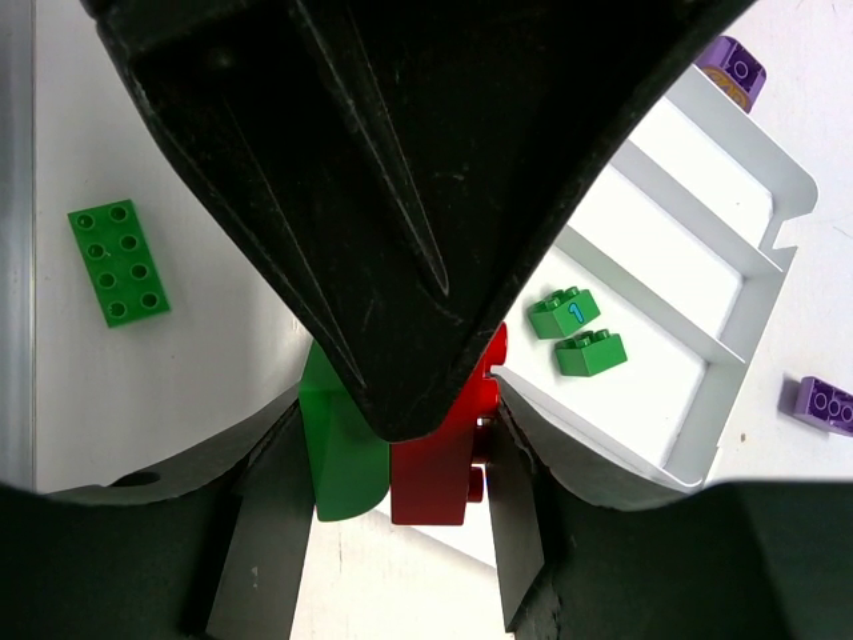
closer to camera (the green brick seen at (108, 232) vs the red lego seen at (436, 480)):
The red lego
